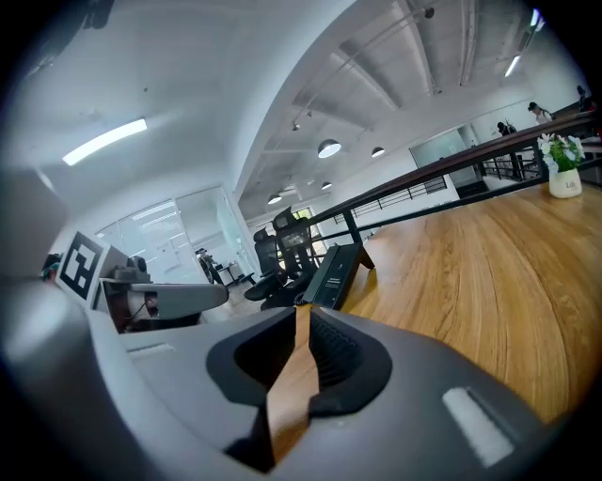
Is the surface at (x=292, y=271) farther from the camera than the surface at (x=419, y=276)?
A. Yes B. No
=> A.
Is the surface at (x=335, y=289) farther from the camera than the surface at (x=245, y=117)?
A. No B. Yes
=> A.
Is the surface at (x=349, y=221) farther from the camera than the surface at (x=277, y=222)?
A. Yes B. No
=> B.
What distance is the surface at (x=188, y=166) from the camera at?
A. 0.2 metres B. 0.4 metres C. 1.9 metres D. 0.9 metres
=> C.
